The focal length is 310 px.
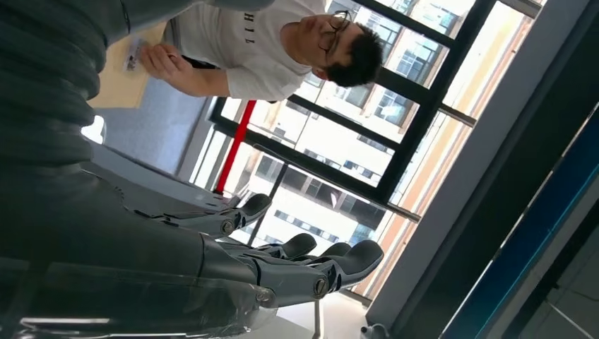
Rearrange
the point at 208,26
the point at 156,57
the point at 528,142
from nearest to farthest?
the point at 156,57, the point at 208,26, the point at 528,142

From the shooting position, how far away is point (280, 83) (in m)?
1.03

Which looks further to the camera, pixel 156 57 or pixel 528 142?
pixel 528 142

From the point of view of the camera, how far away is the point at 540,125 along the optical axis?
10.045 ft

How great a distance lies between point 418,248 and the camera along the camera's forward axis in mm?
3556

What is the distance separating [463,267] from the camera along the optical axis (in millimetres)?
3375

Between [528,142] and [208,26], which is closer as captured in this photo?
[208,26]

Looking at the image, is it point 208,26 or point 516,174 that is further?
point 516,174

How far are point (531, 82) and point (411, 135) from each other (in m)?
1.32

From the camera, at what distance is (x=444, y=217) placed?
11.394ft

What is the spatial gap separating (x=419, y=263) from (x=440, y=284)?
0.998 ft

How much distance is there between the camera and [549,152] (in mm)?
3096

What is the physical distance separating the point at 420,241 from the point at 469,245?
0.50 meters

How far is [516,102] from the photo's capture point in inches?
127.20

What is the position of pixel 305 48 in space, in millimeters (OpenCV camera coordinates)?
(22, -387, 937)

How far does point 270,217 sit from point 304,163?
88.0 cm

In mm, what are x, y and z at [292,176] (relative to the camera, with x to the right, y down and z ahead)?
(-75, 31, 4016)

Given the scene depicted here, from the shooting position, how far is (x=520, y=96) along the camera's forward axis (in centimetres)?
321.7

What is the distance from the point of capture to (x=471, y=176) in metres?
3.38

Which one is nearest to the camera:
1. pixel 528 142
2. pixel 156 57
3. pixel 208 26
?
pixel 156 57

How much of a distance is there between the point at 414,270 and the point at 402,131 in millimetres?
1708

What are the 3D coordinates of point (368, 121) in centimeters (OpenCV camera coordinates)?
(89.0, -67.2, 387.9)

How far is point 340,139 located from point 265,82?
9.791 feet
